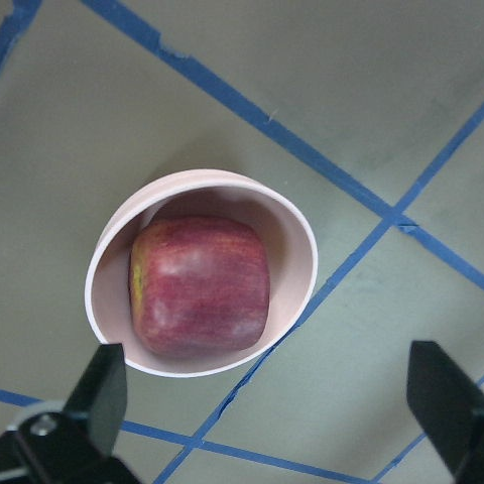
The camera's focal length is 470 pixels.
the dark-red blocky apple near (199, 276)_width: 7 centimeters
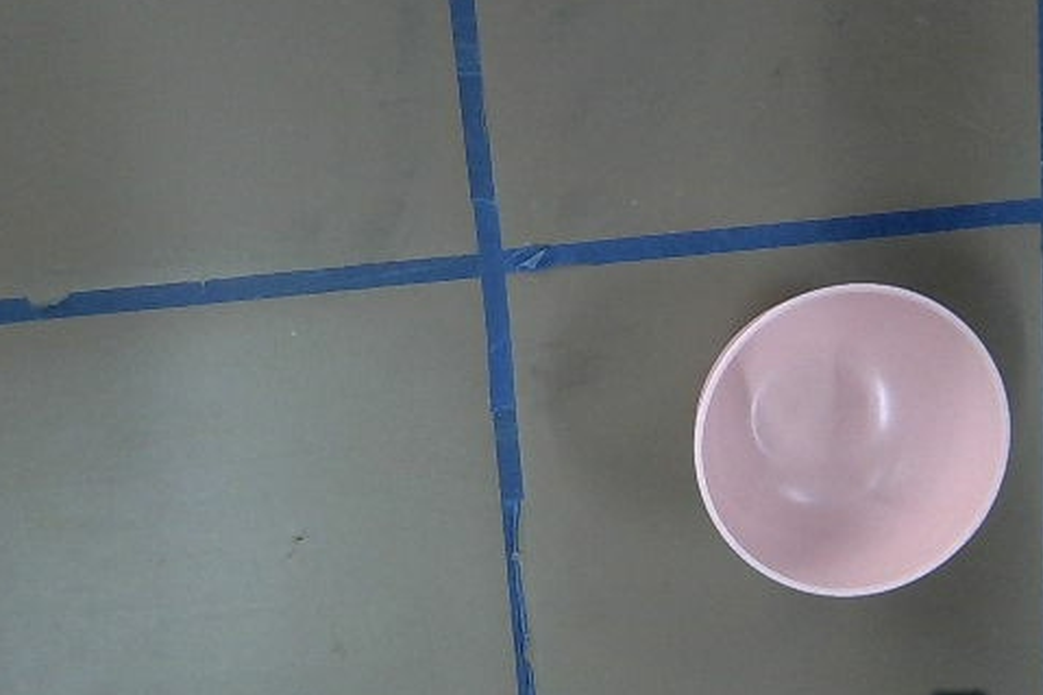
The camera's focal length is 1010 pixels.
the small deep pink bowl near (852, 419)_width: 12 centimeters
